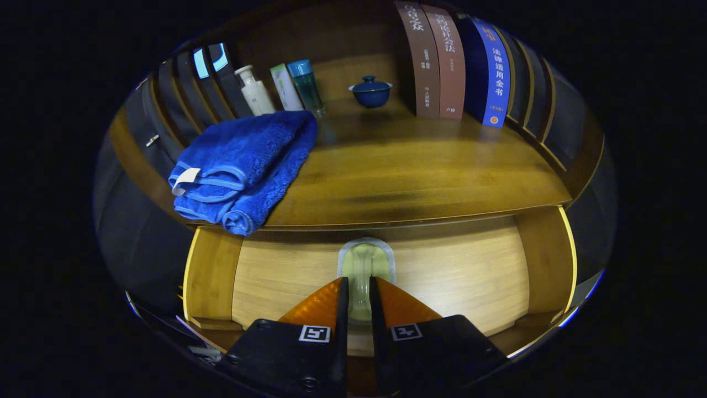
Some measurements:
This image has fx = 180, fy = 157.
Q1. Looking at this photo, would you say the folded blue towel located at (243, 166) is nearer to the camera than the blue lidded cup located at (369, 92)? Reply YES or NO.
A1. YES

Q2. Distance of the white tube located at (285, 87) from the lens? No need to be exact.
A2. 23 cm

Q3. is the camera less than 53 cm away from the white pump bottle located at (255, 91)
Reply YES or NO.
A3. YES

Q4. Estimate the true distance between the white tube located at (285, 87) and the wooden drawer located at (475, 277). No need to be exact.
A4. 45 cm

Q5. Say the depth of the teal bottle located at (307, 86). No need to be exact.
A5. 22 cm

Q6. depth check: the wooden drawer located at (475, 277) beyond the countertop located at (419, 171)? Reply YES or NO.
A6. YES

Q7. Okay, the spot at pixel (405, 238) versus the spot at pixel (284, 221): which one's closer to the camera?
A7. the spot at pixel (284, 221)

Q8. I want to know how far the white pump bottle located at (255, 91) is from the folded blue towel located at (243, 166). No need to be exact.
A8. 23 cm

